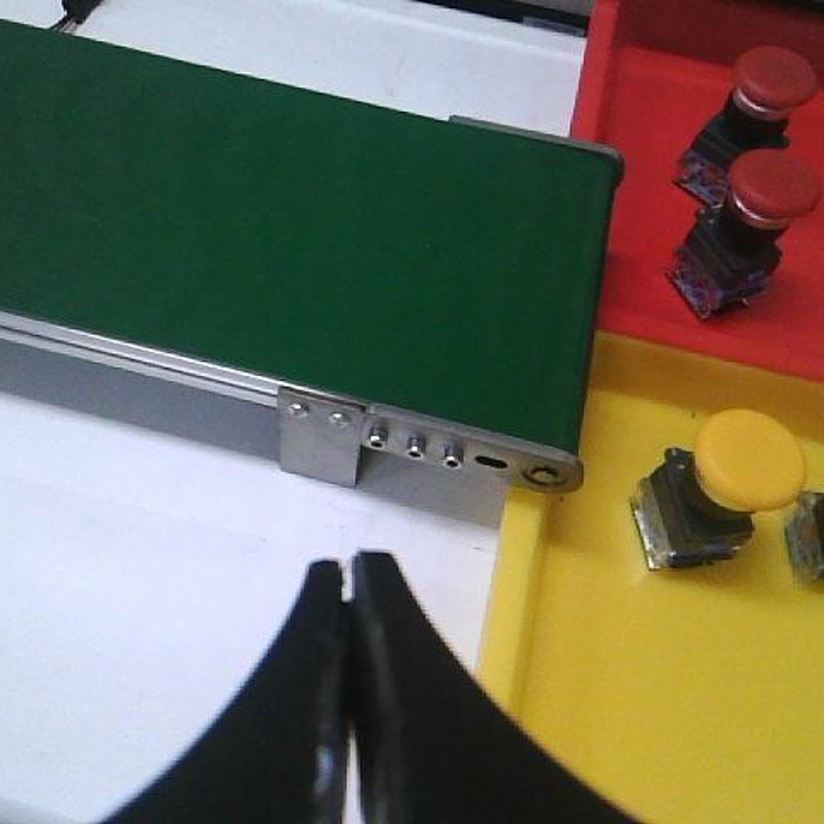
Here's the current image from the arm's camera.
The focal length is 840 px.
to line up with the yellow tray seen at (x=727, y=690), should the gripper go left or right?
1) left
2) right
2
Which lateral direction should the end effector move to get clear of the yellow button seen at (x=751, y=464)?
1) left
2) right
1
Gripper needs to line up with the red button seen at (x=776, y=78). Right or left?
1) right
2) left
1
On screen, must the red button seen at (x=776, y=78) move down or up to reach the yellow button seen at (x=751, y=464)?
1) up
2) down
2
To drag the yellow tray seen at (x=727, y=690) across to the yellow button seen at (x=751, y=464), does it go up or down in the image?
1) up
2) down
1
